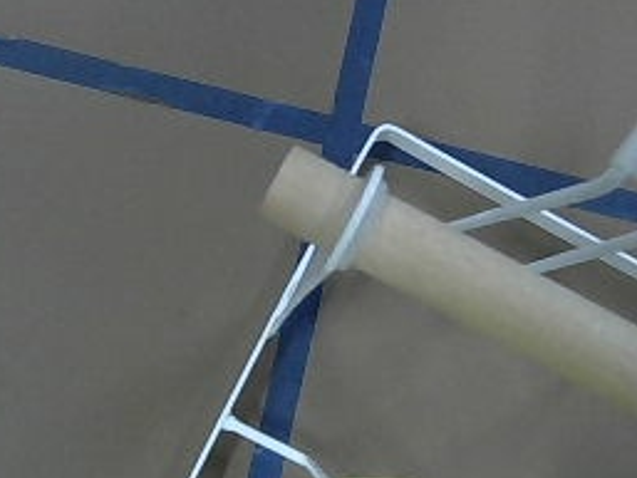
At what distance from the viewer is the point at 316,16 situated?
1.237ft

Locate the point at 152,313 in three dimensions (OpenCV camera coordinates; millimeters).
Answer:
(-52, 23, 356)

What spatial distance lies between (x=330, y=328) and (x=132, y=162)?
81 millimetres

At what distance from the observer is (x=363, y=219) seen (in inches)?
7.32

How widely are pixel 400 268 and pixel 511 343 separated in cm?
2.3

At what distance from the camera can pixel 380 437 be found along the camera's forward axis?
0.356 metres

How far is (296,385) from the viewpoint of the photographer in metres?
0.356

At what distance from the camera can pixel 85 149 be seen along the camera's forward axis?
363mm

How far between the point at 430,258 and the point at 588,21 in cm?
22.2

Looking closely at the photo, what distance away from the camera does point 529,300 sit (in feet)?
0.620

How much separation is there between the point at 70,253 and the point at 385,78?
114mm

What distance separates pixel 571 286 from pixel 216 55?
0.440ft

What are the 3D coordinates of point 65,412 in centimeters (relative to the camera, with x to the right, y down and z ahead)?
(-7.8, 5.3, 34.9)

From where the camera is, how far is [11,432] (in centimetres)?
34.6

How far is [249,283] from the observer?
1.183 ft

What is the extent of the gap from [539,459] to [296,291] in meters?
0.093

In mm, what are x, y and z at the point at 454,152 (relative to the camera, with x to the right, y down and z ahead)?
(43, -27, 373)

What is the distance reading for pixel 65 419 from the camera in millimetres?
348
